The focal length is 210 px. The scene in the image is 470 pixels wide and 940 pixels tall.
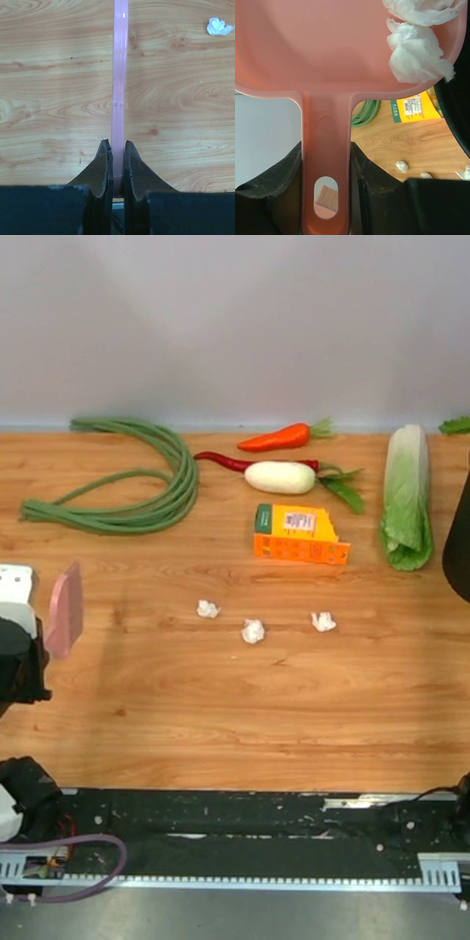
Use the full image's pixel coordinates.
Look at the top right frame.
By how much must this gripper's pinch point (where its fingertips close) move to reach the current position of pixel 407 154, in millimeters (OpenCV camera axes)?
(175, 85, 465)

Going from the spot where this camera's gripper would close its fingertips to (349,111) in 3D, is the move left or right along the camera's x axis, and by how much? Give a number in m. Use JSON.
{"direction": "right", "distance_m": 0.022}

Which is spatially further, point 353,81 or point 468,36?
point 468,36

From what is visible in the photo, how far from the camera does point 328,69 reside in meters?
0.13

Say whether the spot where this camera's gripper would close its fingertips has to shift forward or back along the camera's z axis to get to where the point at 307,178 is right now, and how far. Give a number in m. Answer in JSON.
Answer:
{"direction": "back", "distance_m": 0.039}

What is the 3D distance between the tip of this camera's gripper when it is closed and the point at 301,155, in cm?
4.1

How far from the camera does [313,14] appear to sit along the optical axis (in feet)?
0.42

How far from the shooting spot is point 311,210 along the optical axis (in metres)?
0.11

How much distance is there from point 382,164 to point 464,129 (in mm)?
574

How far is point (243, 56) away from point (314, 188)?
0.09 meters

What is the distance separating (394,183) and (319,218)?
0.06 meters

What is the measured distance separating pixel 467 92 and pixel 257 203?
0.18 meters

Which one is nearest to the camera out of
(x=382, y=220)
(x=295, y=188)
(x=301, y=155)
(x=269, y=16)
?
(x=382, y=220)

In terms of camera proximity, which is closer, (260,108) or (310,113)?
(310,113)

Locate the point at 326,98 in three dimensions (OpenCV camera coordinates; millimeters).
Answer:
(-14, -10, 108)

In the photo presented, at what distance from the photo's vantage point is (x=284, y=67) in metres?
0.13

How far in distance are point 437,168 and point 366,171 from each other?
49.1 centimetres

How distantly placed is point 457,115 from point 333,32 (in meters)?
0.11

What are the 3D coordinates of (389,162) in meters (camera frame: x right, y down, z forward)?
(0.114, 0.143, 0.683)

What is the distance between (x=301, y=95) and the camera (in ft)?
0.35

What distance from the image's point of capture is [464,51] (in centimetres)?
18.1

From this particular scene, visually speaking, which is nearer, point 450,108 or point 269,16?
point 269,16

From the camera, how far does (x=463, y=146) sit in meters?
0.16

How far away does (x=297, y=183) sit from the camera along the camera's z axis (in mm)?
83

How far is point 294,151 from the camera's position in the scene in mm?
109

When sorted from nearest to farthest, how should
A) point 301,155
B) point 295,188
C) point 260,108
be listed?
point 295,188 < point 301,155 < point 260,108

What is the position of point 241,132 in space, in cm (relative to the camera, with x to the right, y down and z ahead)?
(-51.4, 6.9, 91.3)
